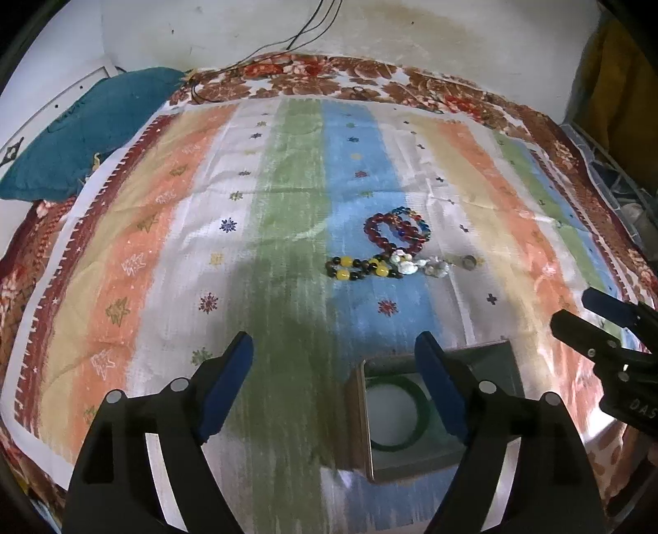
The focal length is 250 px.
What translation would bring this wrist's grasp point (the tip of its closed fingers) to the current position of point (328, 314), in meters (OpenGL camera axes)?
(-0.005, -0.009, -0.123)

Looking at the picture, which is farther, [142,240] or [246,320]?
[142,240]

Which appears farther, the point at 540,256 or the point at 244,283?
the point at 540,256

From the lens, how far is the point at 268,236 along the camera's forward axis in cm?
30.3

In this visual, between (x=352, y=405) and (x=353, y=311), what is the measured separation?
0.10 metres

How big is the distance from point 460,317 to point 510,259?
15.7 centimetres

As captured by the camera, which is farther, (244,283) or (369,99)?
(369,99)

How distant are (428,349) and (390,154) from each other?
426 mm

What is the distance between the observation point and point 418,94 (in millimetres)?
642

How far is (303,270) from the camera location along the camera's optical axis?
0.28 meters

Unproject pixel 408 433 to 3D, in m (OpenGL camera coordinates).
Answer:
(0.069, -0.150, -0.191)

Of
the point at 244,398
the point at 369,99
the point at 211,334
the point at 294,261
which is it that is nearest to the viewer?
the point at 244,398

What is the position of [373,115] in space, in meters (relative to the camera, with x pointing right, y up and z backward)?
(0.098, 0.382, -0.530)

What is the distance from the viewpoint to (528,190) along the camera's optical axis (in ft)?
1.52

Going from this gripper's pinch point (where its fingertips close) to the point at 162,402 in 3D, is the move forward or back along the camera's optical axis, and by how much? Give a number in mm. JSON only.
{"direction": "back", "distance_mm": 71}

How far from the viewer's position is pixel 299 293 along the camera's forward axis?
0.860 feet

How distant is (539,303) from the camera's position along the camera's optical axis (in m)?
0.28

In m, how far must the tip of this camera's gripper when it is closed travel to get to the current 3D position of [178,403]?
0.09

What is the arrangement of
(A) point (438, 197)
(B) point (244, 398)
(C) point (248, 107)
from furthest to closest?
(C) point (248, 107), (A) point (438, 197), (B) point (244, 398)

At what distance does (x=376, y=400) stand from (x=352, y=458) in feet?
0.20

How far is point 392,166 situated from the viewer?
411 millimetres

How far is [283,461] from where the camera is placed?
0.17m

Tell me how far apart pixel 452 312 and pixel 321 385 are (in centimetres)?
16.7

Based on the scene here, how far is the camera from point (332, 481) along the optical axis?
6.23 inches

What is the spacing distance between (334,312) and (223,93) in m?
0.74

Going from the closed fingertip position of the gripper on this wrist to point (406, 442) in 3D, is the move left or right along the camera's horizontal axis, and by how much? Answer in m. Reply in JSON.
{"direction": "right", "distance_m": 0.067}

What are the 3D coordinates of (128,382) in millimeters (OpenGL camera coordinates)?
(-210, -114, -176)
